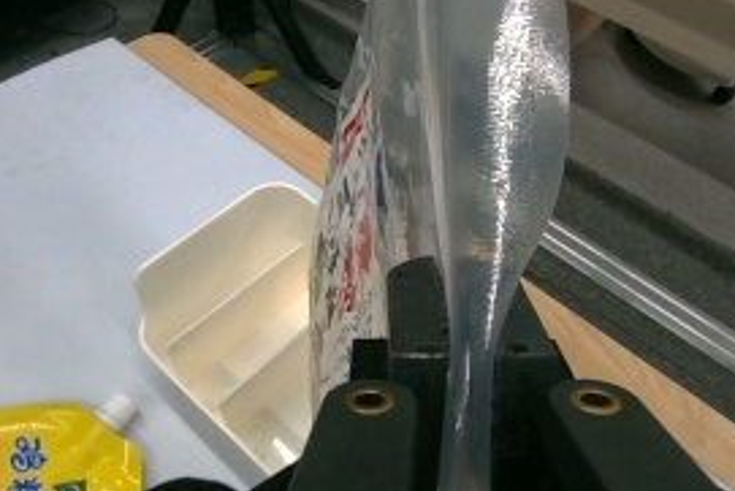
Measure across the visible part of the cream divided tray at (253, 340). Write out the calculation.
Physical size ~ 16.6 cm
Edges: (221, 456), (227, 209)
Size in the image = sqrt((227 - 221)**2 + (456 - 209)**2) = 247 px
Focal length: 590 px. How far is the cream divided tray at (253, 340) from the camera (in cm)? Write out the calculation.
Distance = focal length * physical size / size in the image = 590 * 16.6 / 247 = 39.7 cm
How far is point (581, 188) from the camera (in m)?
1.442
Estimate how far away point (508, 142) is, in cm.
9.1
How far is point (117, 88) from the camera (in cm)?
59.8
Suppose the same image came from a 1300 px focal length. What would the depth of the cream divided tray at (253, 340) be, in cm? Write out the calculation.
Distance = focal length * physical size / size in the image = 1300 * 16.6 / 247 = 87.4 cm
